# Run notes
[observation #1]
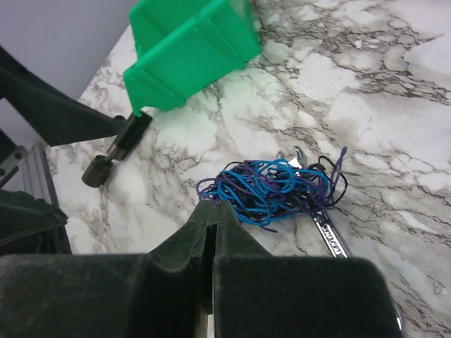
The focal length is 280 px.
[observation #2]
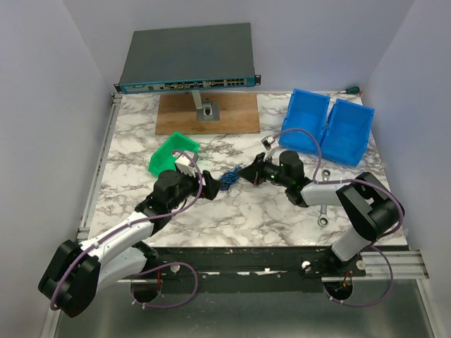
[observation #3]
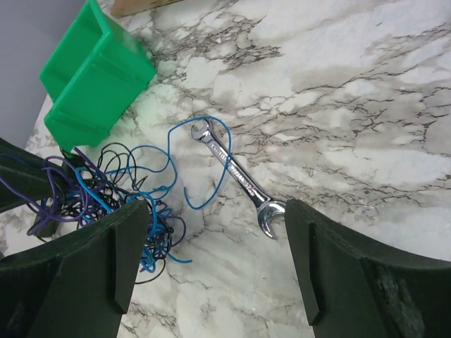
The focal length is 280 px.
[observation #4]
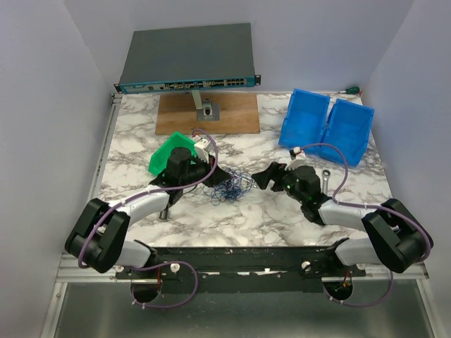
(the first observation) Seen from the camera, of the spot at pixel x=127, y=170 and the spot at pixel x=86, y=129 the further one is the spot at pixel x=127, y=170.
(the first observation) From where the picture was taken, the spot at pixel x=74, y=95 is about 611mm away.
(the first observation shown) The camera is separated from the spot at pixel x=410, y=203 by 176mm.
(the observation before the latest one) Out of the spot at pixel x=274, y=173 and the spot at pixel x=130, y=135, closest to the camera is the spot at pixel x=274, y=173.
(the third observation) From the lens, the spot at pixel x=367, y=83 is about 202mm away.
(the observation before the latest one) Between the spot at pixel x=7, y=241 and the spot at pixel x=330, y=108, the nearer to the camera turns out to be the spot at pixel x=330, y=108.
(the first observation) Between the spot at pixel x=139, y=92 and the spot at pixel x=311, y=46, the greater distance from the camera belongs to the spot at pixel x=139, y=92.
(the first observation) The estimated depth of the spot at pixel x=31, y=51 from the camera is 529mm.
